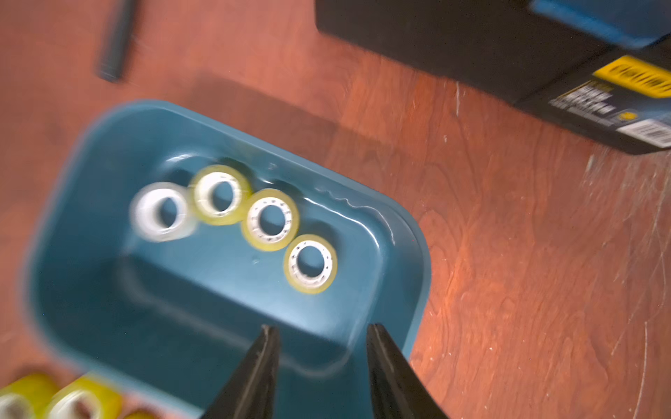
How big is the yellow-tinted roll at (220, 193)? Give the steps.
True size ≈ 4.8 cm
Edges: (216, 165), (226, 224)
Size in pixels = √((226 - 216)² + (224 - 165)²) = 60 px
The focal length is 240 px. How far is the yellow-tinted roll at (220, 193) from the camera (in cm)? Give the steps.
Depth = focal length × true size / size in pixels = 240 × 4.8 / 60 = 19.2 cm
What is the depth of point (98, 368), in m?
0.15
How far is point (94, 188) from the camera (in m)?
0.17
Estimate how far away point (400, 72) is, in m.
0.23
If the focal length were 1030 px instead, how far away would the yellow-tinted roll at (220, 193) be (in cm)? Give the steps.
Depth = focal length × true size / size in pixels = 1030 × 4.8 / 60 = 82.4 cm
